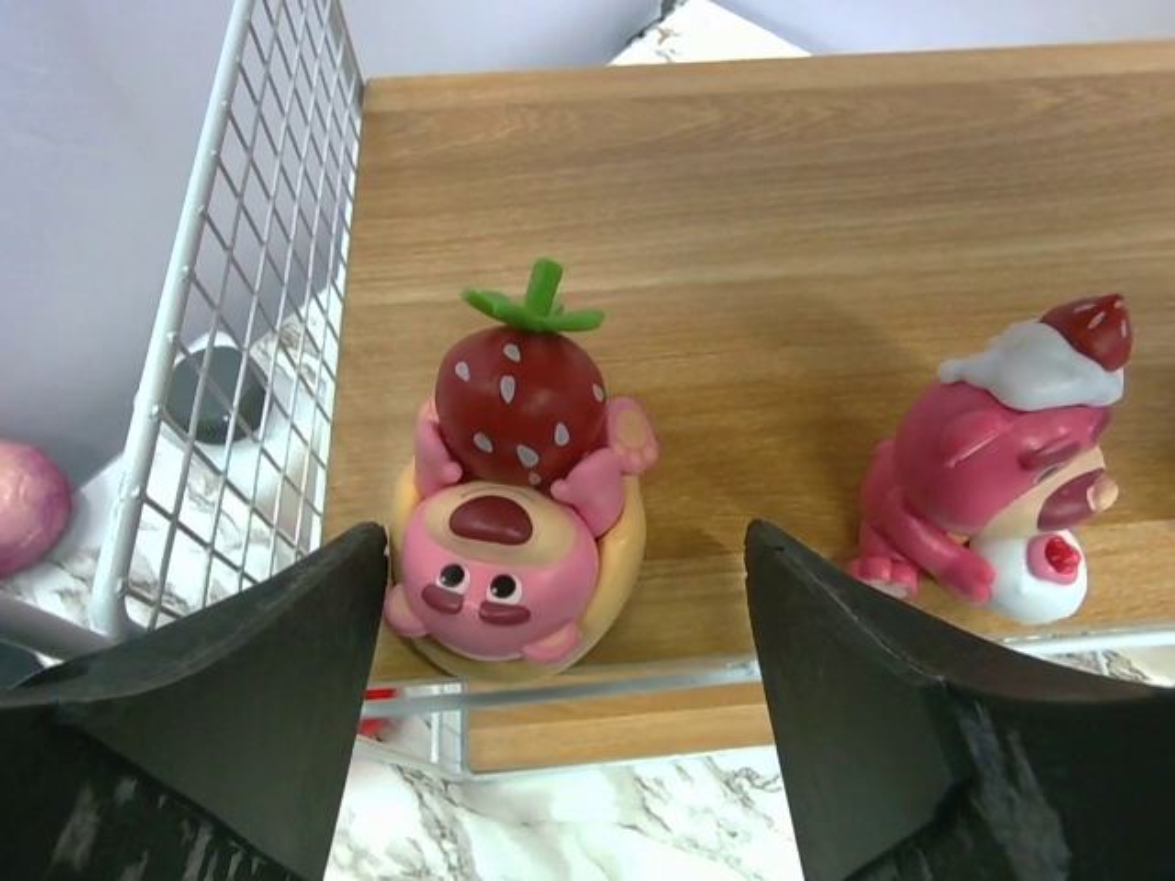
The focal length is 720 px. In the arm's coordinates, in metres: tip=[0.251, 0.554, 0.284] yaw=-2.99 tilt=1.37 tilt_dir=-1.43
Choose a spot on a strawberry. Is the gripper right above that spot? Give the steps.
Strawberry: at (520, 404)
Going straight down, the gripper lands at: (563, 539)
Error right in the picture ≈ -0.007 m
Error up in the picture ≈ 0.010 m
Picture right, in the arm's axes = (cos(yaw), sin(yaw)) = (cos(-2.99), sin(-2.99)) = (-0.989, -0.151)
Picture up, in the arm's axes = (-sin(yaw), cos(yaw)) = (0.151, -0.989)
Move = error right · picture right + error up · picture up = -0.007 · (-0.989, -0.151) + 0.010 · (0.151, -0.989) = (0.008, -0.009) m
New position = tip + move = (0.251, 0.554) + (0.008, -0.009) = (0.259, 0.545) m
Length of the move = √(0.008² + (-0.009)²) = 0.012 m
Lined up (within 0.02 m)? 0.012 < 0.02, so yes
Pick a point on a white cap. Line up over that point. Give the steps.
White cap: at (1016, 368)
Going straight down, the gripper lands at: (563, 539)
Error right in the picture ≈ 0.072 m
Error up in the picture ≈ 0.008 m
Picture right, in the arm's axes = (cos(yaw), sin(yaw)) = (cos(-2.99), sin(-2.99)) = (-0.989, -0.151)
Picture up, in the arm's axes = (-sin(yaw), cos(yaw)) = (0.151, -0.989)
Move = error right · picture right + error up · picture up = 0.072 · (-0.989, -0.151) + 0.008 · (0.151, -0.989) = (-0.070, -0.019) m
New position = tip + move = (0.251, 0.554) + (-0.070, -0.019) = (0.181, 0.535) m
Length of the move = √((-0.070)² + (-0.019)²) = 0.073 m
Lined up already (within 0.02 m)? 0.073 ≥ 0.02, so no
